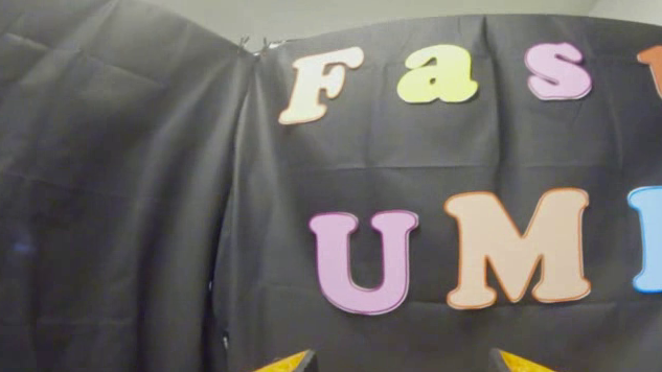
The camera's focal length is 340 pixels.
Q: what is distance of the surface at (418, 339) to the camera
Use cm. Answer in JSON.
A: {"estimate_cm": 75.3}
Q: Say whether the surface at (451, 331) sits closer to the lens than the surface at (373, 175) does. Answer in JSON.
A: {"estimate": true}
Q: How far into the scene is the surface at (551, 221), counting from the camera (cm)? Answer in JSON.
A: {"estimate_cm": 67.8}
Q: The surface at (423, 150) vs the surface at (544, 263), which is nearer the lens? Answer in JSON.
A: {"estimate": "surface at (544, 263)"}
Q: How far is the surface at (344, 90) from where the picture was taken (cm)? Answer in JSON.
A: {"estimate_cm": 107.4}
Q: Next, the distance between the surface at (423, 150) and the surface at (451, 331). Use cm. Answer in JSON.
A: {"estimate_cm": 54.0}
